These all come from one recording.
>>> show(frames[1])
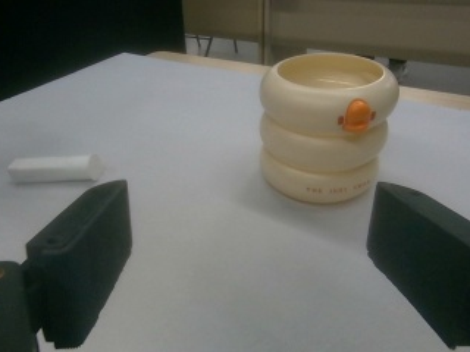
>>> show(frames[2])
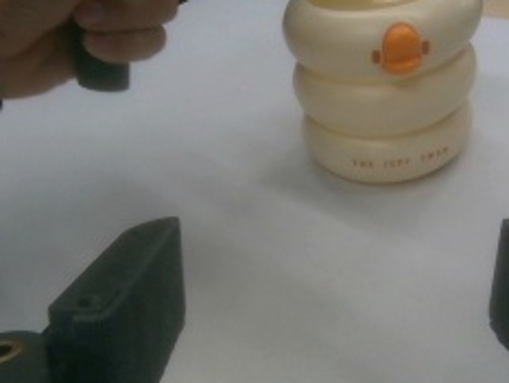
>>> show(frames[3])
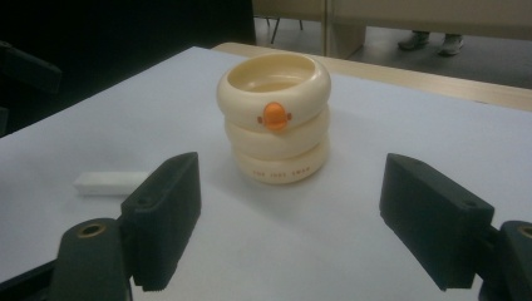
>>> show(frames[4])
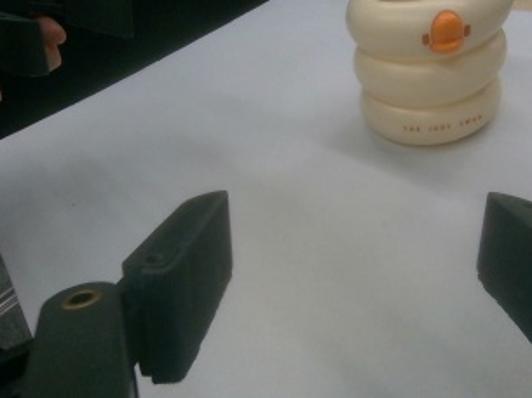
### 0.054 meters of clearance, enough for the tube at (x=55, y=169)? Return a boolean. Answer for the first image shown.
True

